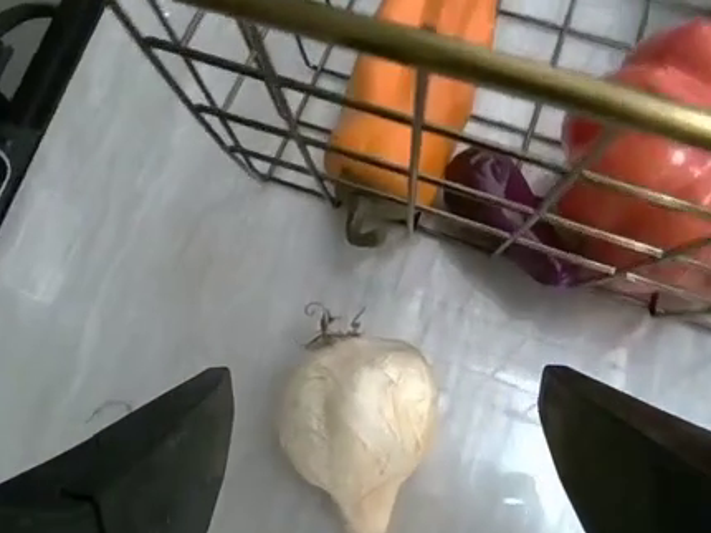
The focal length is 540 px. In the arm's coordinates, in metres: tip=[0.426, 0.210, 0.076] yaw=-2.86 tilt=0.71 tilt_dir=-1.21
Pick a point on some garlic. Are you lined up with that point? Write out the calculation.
Garlic: at (357, 419)
Going straight down, the gripper lands at: (381, 410)
Error right in the picture: about -0.006 m
Error up in the picture: about -0.002 m
Picture right, in the arm's axes = (cos(yaw), sin(yaw)) = (cos(-2.86), sin(-2.86)) = (-0.961, -0.278)
Picture up, in the arm's axes = (-sin(yaw), cos(yaw)) = (0.278, -0.961)
Move = error right * picture right + error up * picture up = -0.006 * (-0.961, -0.278) + (-0.002) * (0.278, -0.961) = (0.005, 0.004) m
New position = tip + move = (0.426, 0.210) + (0.005, 0.004) = (0.431, 0.214) m
Length of the move = sqrt(0.005^2 + 0.004^2) = 0.006 m
Lined up (within 0.02 m)? 0.006 < 0.02, so yes
